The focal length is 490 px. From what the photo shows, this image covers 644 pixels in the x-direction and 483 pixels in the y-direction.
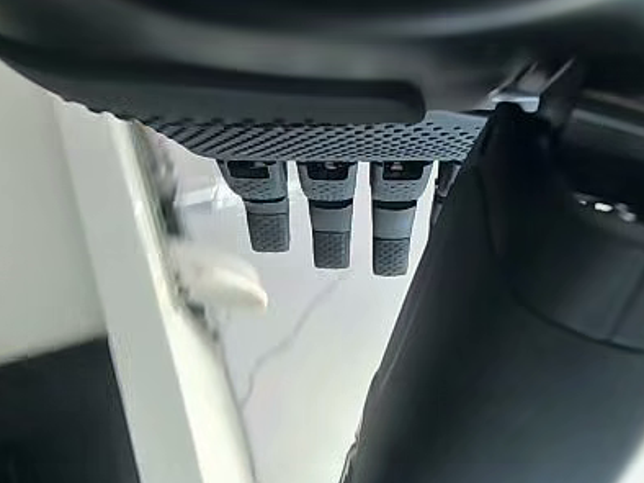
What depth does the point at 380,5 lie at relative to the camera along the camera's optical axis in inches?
2.02

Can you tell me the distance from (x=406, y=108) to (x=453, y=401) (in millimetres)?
43

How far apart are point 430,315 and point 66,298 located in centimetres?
38.4

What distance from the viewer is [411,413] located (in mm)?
79

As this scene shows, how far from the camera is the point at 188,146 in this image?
0.102 metres

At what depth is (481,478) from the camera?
7.5 centimetres

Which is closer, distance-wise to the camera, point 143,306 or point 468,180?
point 468,180

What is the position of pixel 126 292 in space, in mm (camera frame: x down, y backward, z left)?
(39, -392, 148)

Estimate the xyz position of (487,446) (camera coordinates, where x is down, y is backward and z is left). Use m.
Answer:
(0.031, -0.072, -0.025)

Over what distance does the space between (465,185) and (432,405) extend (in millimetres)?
34

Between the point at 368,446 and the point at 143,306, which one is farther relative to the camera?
the point at 143,306

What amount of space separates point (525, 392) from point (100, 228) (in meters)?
0.396

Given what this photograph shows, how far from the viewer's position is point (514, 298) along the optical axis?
0.063 m

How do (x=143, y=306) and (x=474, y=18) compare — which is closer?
(x=474, y=18)

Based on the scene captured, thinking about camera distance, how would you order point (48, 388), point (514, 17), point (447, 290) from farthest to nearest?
point (48, 388), point (447, 290), point (514, 17)

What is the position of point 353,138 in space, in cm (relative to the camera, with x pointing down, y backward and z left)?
(-1.9, -9.0, -0.6)

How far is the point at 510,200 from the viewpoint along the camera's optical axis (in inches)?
2.40

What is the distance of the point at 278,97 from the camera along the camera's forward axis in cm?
6.3

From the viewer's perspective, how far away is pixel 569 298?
5.9cm

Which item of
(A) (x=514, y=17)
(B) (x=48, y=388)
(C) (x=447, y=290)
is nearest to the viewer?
(A) (x=514, y=17)

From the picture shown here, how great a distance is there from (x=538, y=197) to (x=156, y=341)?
364mm

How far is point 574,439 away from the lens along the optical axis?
67mm
